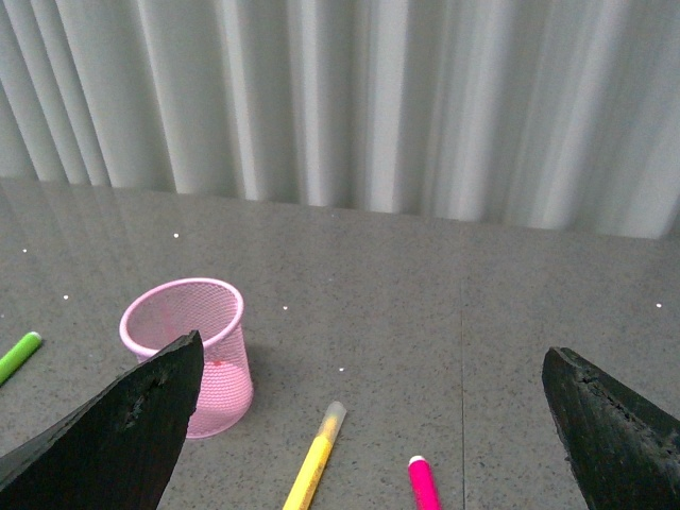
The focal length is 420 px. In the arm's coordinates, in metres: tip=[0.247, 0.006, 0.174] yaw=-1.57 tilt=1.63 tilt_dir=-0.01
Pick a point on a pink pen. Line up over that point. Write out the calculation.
Pink pen: pixel (424, 483)
Where the gripper would land: below the image
Error right in the image ≈ 0.045 m
Error up in the image ≈ 0.110 m
Image right, in the arm's axes = (cos(yaw), sin(yaw)) = (cos(-1.57), sin(-1.57)) = (0.001, -1.000)
Image up, in the arm's axes = (-sin(yaw), cos(yaw)) = (1.000, 0.001)
Move = error right × image right + error up × image up = 0.045 × (0.001, -1.000) + 0.110 × (1.000, 0.001) = (0.110, -0.045) m
Goal = tip + move = (0.247, 0.006) + (0.110, -0.045) = (0.357, -0.039) m
Distance to move = √(0.110² + (-0.045)²) = 0.119 m
Lined up to begin with (within 0.02 m)? 0.119 ≥ 0.02, so no
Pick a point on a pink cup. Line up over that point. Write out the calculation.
Pink cup: pixel (225, 395)
Where the gripper would land: below the image
Error right in the image ≈ -0.101 m
Error up in the image ≈ 0.166 m
Image right, in the arm's axes = (cos(yaw), sin(yaw)) = (cos(-1.57), sin(-1.57)) = (0.001, -1.000)
Image up, in the arm's axes = (-sin(yaw), cos(yaw)) = (1.000, 0.001)
Move = error right × image right + error up × image up = -0.101 × (0.001, -1.000) + 0.166 × (1.000, 0.001) = (0.166, 0.101) m
Goal = tip + move = (0.247, 0.006) + (0.166, 0.101) = (0.413, 0.107) m
Distance to move = √(0.166² + 0.101²) = 0.194 m
Lined up to begin with (within 0.02 m)? 0.194 ≥ 0.02, so no
